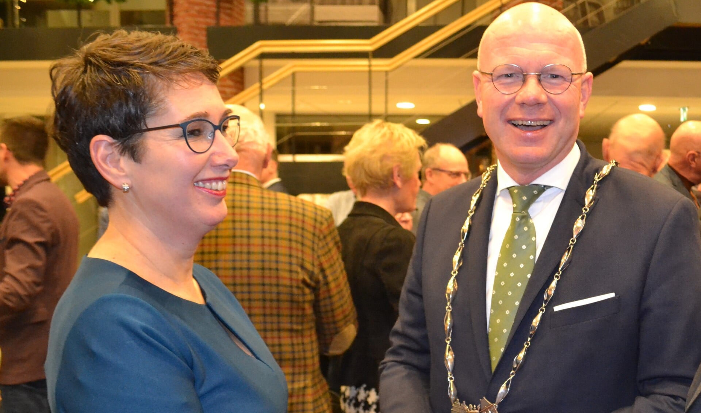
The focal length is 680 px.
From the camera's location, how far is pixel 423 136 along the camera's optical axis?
677cm

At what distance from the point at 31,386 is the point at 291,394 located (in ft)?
3.85

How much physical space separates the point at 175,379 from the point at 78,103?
0.56m

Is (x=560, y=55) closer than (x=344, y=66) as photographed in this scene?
Yes

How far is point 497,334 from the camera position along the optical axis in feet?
5.04

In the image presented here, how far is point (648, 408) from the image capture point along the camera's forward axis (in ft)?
4.41

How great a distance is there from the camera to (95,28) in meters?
9.53

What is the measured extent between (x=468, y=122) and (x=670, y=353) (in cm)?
541

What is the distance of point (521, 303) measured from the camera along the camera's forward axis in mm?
1473

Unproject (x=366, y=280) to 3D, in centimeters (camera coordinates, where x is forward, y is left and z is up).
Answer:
(283, -7, -31)

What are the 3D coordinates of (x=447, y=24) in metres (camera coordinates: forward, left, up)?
(8.68, -1.24, 2.34)

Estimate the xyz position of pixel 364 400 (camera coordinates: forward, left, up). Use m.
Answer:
(2.82, -0.06, -0.81)

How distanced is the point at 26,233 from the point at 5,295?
276 mm

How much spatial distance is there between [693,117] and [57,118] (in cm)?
872

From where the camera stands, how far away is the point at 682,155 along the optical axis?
3809mm

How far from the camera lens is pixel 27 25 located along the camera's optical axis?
31.3ft

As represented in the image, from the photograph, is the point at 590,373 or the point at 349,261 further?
the point at 349,261

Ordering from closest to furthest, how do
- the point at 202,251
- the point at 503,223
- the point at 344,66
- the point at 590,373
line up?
1. the point at 590,373
2. the point at 503,223
3. the point at 202,251
4. the point at 344,66

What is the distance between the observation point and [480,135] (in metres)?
6.63

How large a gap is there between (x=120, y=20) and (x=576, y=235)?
10459mm

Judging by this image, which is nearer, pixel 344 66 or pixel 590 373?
pixel 590 373

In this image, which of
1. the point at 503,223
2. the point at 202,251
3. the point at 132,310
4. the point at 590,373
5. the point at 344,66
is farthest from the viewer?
the point at 344,66

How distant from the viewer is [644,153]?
3627 mm
